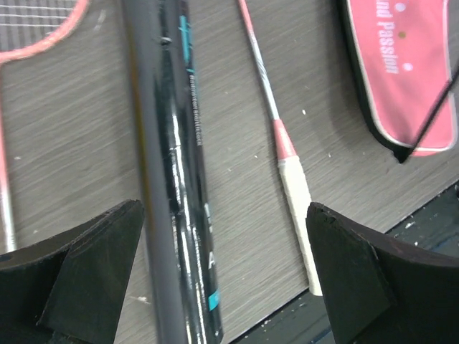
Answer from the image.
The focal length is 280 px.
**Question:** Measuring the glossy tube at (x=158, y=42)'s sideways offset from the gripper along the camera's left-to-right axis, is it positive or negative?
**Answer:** negative

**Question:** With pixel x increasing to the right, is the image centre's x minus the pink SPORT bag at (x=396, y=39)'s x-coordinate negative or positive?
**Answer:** negative

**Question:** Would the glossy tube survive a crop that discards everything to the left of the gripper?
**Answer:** no

